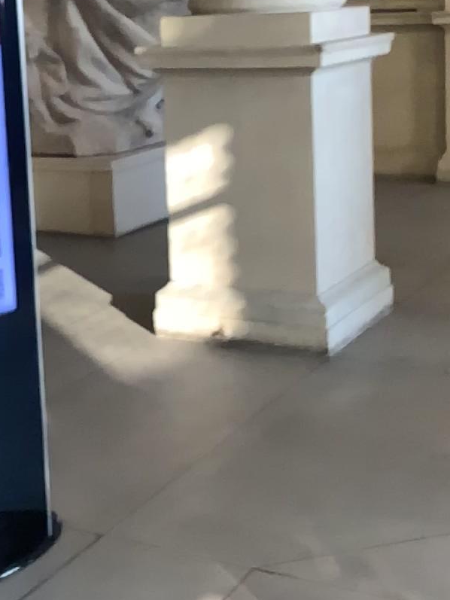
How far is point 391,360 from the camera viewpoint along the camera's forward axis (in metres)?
5.07

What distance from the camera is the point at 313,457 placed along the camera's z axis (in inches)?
162

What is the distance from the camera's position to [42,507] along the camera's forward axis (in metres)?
3.55

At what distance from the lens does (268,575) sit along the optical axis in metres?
3.32

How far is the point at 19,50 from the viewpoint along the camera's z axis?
13.4 feet

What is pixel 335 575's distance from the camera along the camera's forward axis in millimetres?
3306

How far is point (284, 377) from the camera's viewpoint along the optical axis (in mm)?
4951

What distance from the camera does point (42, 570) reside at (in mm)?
3373
